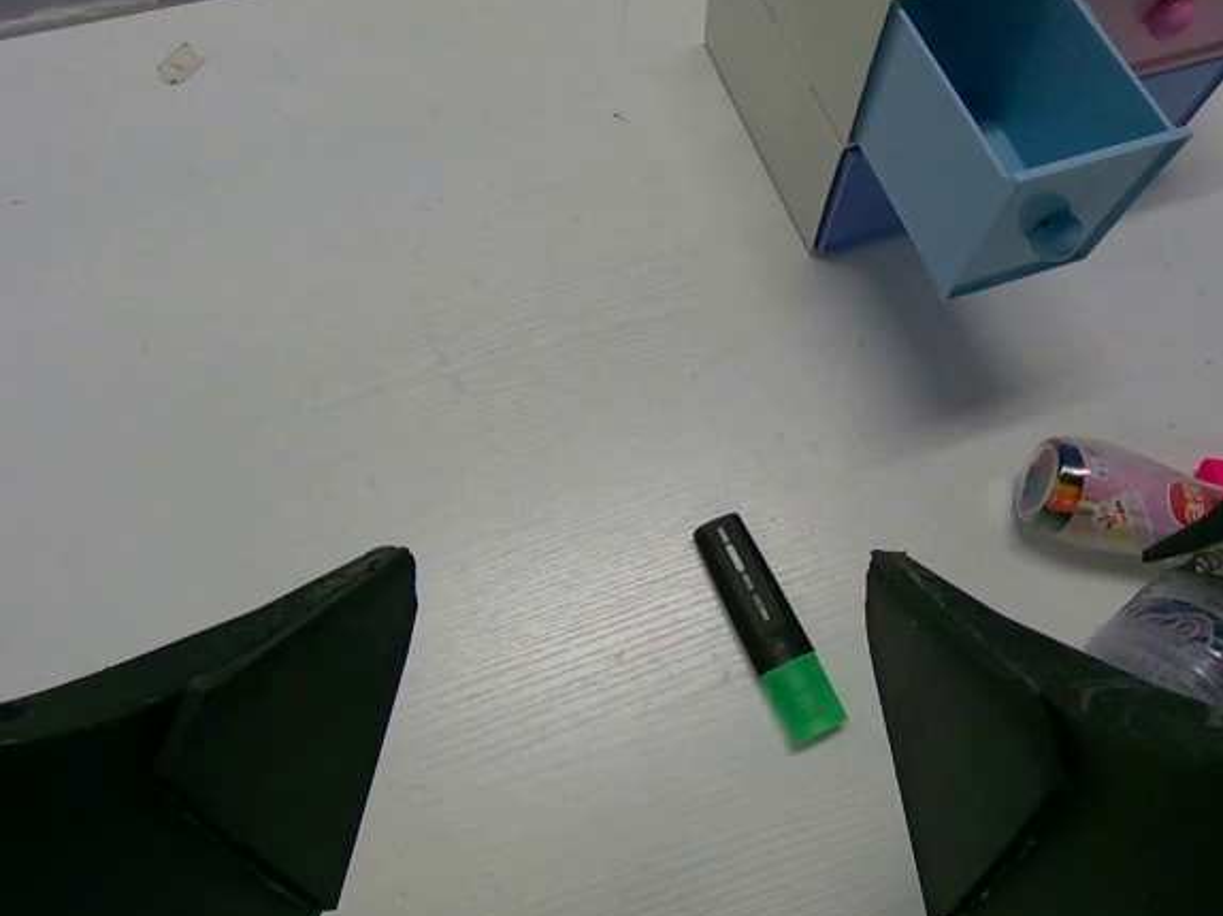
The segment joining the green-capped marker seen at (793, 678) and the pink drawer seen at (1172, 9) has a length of 34 cm.
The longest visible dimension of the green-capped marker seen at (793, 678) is 10 cm.
